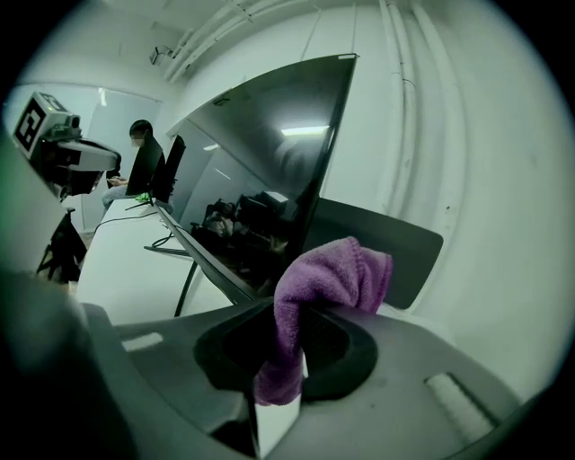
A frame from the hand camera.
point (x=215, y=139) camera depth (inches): 8.3
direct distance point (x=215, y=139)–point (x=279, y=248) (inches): 9.6
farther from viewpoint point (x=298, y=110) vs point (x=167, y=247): point (x=167, y=247)
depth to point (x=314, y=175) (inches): 4.5
